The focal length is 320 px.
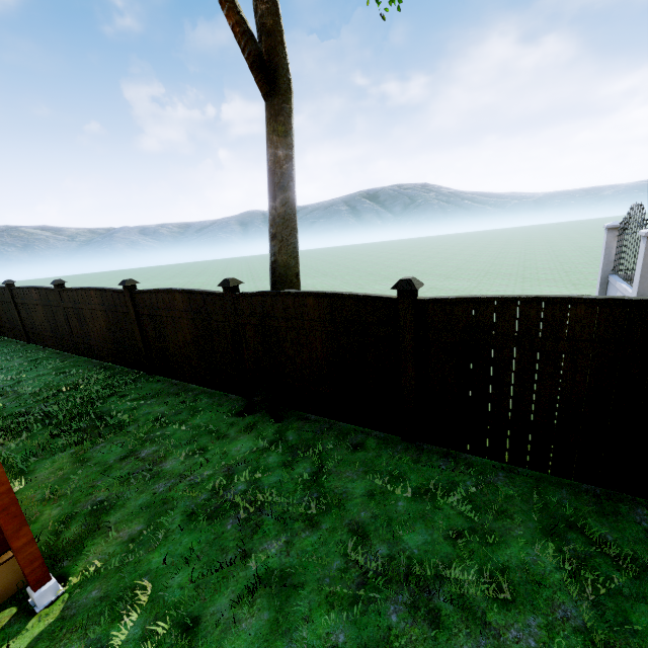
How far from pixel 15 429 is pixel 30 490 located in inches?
89.4

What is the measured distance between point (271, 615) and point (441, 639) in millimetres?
1295

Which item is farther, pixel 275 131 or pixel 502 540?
pixel 275 131

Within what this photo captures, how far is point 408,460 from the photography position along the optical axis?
13.5 feet

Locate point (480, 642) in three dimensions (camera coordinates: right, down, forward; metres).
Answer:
(1.11, 2.27, 2.30)

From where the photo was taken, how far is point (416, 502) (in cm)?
349

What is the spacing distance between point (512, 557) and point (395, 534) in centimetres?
101

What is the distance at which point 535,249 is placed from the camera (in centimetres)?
2673

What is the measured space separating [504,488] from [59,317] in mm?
11609

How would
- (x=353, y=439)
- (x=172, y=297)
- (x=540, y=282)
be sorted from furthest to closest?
(x=540, y=282) > (x=172, y=297) > (x=353, y=439)

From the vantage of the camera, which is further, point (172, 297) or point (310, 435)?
point (172, 297)

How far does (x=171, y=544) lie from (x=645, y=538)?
445cm

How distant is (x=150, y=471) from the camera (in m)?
4.38

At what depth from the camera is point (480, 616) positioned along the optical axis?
2455 mm

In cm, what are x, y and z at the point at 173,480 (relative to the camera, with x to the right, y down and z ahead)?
(-193, 201, 417)

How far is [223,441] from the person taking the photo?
4.86m

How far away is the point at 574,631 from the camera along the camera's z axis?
231cm

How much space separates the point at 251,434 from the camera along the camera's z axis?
16.3 feet

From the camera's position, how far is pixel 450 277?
1772 cm

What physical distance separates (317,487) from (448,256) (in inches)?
1070

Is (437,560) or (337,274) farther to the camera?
(337,274)

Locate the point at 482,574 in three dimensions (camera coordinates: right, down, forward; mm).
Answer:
(1338, 2116, 2736)

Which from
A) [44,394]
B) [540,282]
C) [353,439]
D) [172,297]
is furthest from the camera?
[540,282]
